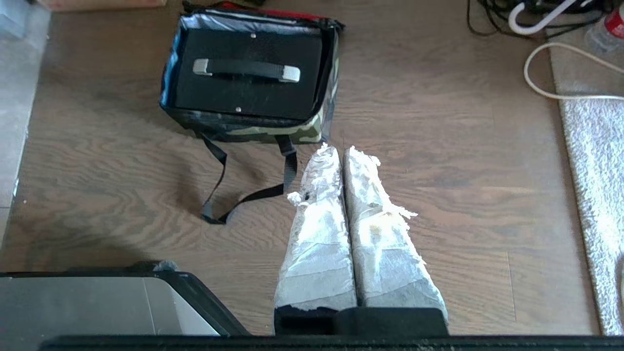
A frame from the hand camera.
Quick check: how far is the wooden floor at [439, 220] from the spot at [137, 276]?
Approximately 21.4 inches.
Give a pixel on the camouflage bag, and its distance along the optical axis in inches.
[253, 131], 22.2 inches
